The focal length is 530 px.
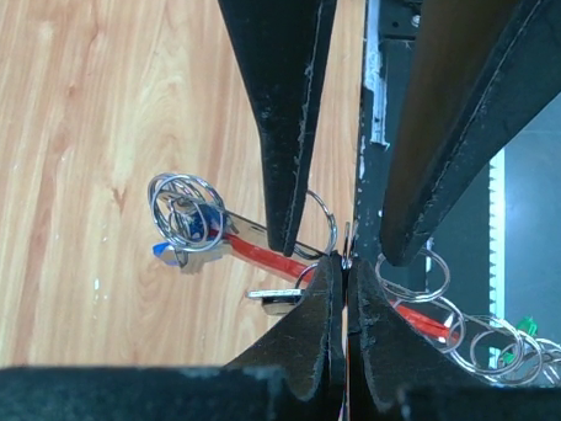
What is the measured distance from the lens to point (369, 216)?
18.11 inches

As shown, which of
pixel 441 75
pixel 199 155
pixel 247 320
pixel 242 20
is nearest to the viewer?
pixel 242 20

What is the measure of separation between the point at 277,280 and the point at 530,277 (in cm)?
21.7

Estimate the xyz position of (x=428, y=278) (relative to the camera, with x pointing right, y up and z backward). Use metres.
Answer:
(0.126, -0.058, -0.439)

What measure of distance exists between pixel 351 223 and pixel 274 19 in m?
0.390

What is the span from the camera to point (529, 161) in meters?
0.454

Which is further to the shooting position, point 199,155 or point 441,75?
point 199,155

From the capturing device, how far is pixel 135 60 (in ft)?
1.659

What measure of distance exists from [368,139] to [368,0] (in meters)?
0.139

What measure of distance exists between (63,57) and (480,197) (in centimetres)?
39.9

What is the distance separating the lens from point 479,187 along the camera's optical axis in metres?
0.453

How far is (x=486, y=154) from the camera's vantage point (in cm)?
9.7

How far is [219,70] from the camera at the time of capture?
497 mm

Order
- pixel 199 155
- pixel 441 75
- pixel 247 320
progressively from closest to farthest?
pixel 441 75, pixel 247 320, pixel 199 155

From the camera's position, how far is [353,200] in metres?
0.464

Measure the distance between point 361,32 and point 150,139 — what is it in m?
0.217

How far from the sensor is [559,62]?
0.078 meters

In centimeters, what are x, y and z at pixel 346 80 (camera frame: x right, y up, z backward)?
(6.2, 12.0, -48.7)

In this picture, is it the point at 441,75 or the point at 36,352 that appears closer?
the point at 441,75

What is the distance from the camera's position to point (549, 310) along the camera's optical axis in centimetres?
42.7

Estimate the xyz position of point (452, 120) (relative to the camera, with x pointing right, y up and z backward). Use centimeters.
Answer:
(3.1, 1.7, -9.4)

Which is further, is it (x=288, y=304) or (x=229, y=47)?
(x=229, y=47)

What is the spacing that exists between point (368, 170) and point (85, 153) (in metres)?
0.249
